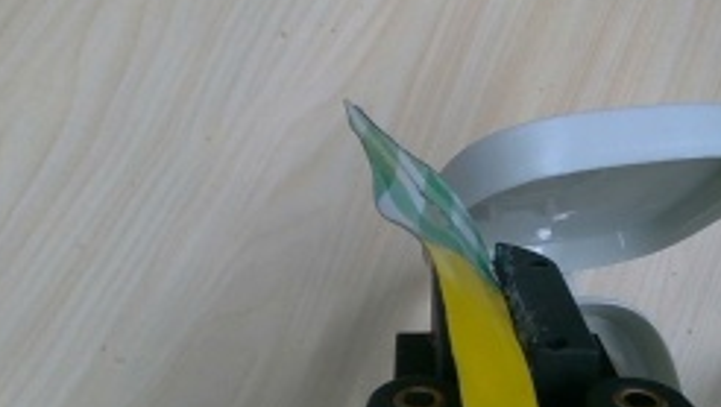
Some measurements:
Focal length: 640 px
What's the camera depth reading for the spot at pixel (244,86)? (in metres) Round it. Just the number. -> 0.32
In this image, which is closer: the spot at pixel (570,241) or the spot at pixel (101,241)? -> spot at pixel (570,241)
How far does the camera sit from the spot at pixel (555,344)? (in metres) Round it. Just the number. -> 0.08
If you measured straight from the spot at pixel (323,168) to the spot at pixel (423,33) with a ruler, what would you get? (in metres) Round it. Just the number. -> 0.09
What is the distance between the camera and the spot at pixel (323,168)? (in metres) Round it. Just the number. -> 0.30
